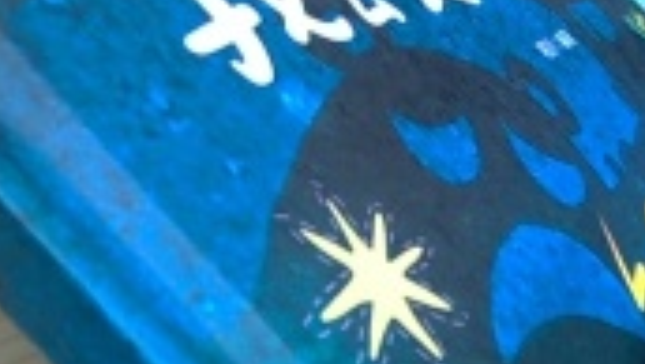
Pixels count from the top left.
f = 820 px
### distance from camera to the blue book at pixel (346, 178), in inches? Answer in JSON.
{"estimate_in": 3.3}

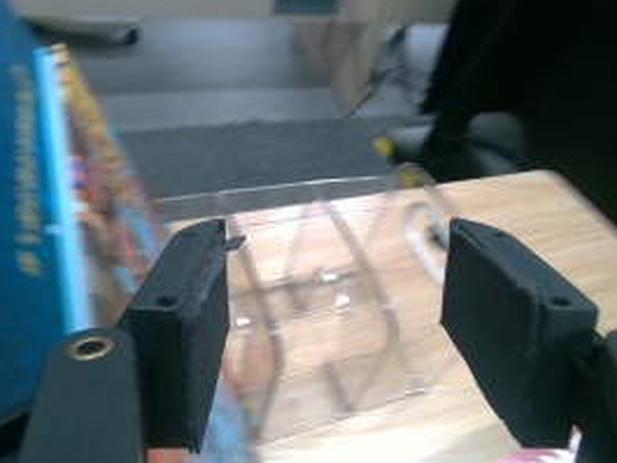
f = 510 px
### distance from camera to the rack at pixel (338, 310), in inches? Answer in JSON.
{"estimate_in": 18.8}

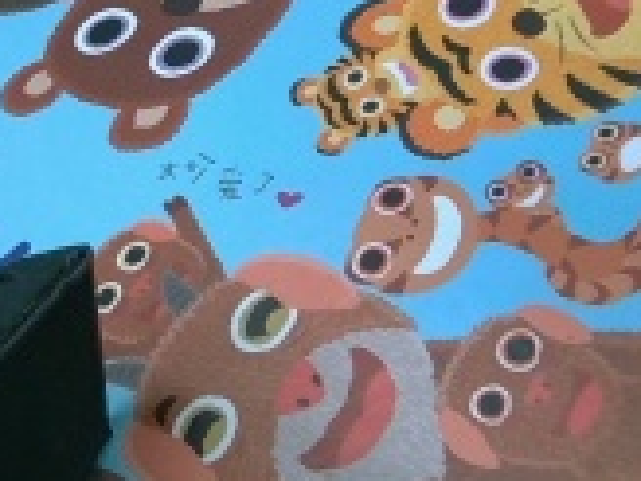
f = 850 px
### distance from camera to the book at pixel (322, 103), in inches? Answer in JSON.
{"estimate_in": 4.9}

